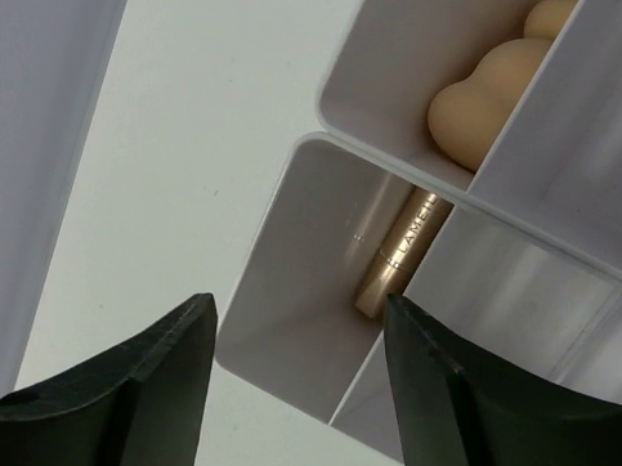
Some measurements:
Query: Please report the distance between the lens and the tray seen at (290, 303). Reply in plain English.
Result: I'd estimate 20.8cm.
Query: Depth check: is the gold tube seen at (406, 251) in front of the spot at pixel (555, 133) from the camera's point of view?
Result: No.
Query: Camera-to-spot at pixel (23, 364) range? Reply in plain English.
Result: The depth is 54.3cm.
